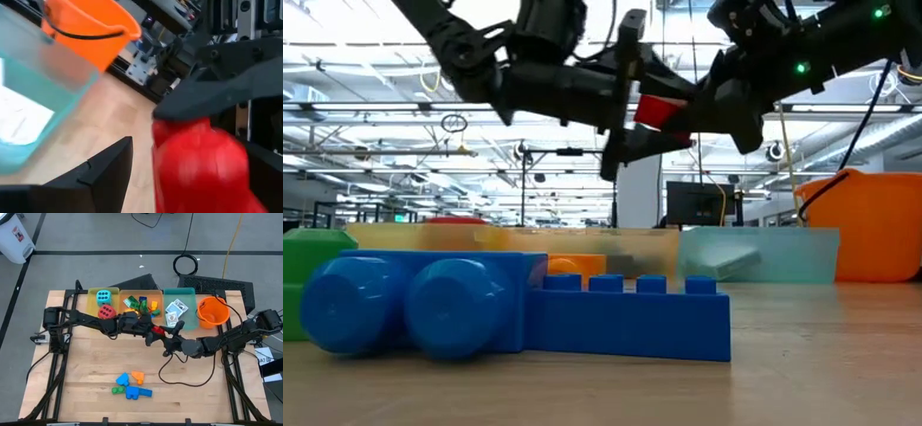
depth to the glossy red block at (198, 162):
66 millimeters
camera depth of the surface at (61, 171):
241 millimeters
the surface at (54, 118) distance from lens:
240 millimeters
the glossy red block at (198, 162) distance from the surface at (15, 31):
346 millimeters
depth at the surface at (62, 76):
332 millimeters
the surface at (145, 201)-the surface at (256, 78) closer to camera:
the surface at (256, 78)
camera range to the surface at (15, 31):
308 millimeters
